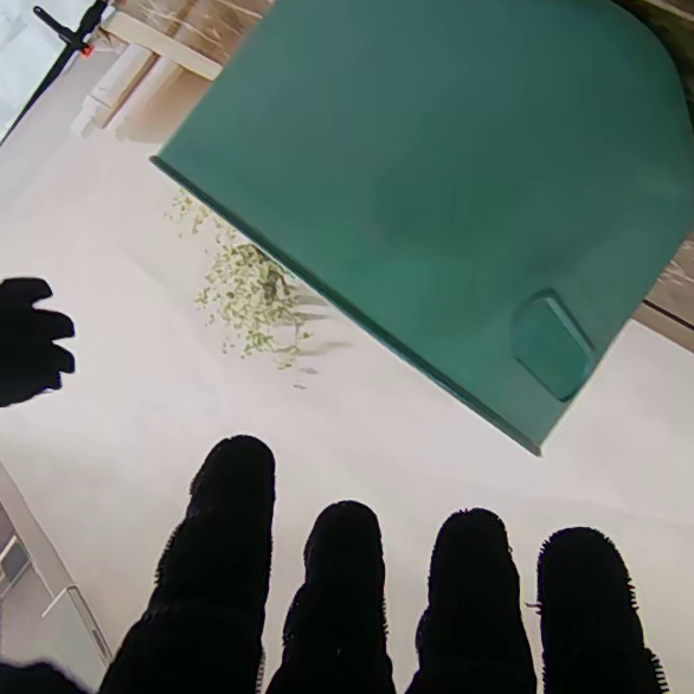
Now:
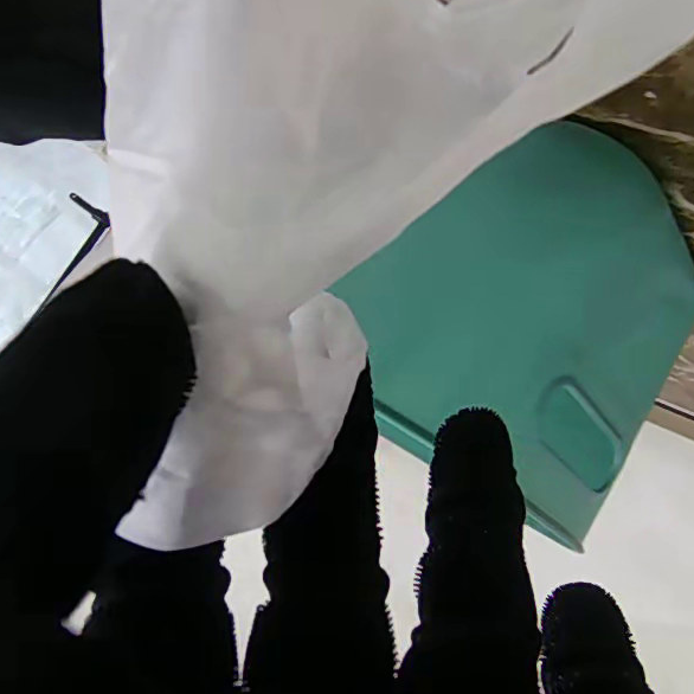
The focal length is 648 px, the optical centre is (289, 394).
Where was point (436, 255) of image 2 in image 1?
[425, 143]
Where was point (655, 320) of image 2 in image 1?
[649, 229]
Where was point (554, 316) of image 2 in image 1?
[543, 225]
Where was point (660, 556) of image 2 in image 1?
[613, 446]
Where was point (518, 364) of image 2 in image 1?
[496, 276]
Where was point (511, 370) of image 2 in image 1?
[488, 282]
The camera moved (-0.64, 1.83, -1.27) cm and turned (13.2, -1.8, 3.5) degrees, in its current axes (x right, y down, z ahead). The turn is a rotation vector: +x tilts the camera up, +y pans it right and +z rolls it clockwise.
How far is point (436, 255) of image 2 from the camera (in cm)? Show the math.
In image 1: (425, 143)
Lens distortion: small
Without the rotation = (425, 143) rotated by (-13.2, 1.8, -3.5) degrees = (427, 294)
Shift in y = 294 − 255 = 39 px
Pixels from centre = 294 − 394 = -100 px
Depth = (focal length × move down − pixels from centre × move ahead) / shift = (648 × 1.83 − (-100) × (-1.27)) / 39 = (1185.84 − 127) / 39 = 1058.84 / 39 = 27.1 cm
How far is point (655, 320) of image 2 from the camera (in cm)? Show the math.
In image 1: (649, 229)
Lens distortion: small
Without the rotation = (649, 229) rotated by (-13.2, 1.8, -3.5) degrees = (657, 358)
Shift in y = 358 − 320 = 38 px
Pixels from centre = 358 − 394 = -36 px
Depth = (focal length × move down − pixels from centre × move ahead) / shift = (648 × 1.83 − (-36) × (-1.27)) / 38 = (1185.84 − 45.72) / 38 = 1140.12 / 38 = 30.0 cm
